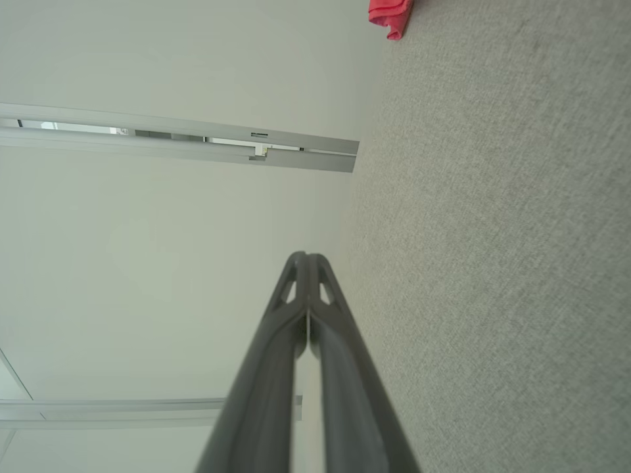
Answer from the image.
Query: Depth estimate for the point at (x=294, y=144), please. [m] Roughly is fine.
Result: 0.71 m
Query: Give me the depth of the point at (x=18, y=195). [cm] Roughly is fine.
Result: 68 cm
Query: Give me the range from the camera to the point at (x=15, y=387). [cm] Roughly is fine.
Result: 102 cm
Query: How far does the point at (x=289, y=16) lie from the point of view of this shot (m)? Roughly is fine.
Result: 0.58 m
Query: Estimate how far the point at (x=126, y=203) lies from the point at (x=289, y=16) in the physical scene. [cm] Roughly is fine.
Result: 53 cm
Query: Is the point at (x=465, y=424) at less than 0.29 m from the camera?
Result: yes
